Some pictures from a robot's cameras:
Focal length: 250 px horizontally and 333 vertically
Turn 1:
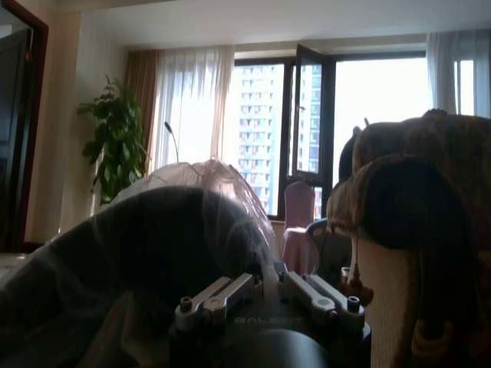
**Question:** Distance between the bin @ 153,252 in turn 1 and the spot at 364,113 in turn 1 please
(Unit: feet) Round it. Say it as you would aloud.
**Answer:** twelve feet

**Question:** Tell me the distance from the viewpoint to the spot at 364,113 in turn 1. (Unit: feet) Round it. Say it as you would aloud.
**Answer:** eleven feet

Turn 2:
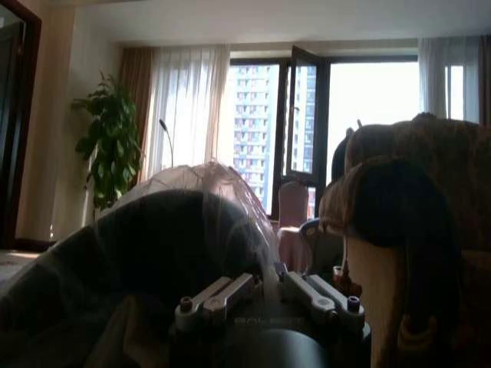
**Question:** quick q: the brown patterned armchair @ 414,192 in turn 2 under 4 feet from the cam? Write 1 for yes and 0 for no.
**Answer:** 1

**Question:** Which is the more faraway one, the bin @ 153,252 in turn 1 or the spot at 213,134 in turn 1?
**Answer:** the spot at 213,134 in turn 1

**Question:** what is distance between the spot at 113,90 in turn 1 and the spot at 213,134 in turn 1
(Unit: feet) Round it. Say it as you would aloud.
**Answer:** five feet

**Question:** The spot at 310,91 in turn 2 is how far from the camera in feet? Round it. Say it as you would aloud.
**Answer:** twelve feet

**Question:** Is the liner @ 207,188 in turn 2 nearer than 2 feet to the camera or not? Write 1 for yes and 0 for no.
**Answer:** 1

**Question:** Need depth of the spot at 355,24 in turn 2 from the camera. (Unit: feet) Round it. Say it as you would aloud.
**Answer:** ten feet

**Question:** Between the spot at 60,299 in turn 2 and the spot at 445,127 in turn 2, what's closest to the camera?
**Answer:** the spot at 60,299 in turn 2

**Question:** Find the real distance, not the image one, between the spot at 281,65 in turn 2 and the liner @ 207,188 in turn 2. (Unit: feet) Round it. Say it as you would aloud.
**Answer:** twelve feet

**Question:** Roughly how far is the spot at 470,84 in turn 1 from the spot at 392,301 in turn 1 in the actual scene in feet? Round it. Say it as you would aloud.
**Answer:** eleven feet

